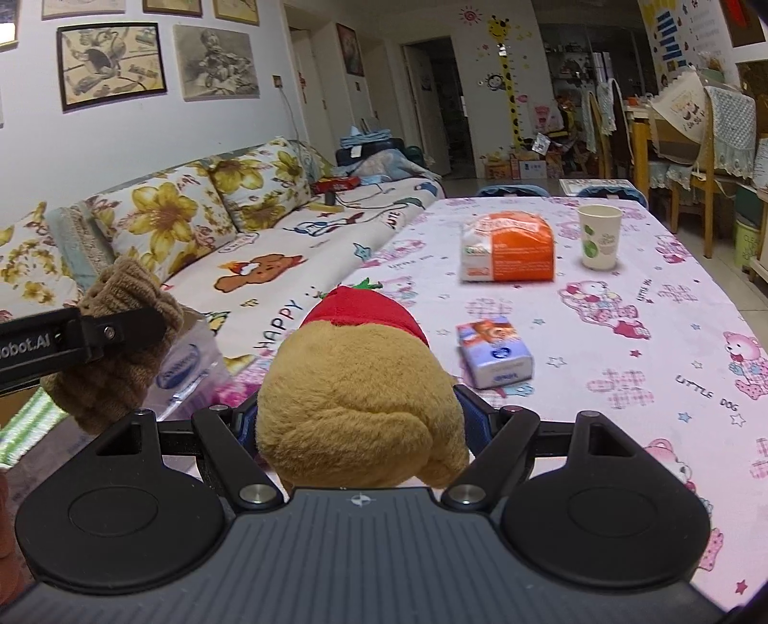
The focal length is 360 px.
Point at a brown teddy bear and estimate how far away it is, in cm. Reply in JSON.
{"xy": [358, 406], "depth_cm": 8.5}
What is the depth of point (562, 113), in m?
2.693
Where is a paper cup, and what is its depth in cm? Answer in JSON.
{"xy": [601, 222], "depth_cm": 34.5}
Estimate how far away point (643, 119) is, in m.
1.168
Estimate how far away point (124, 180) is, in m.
1.006
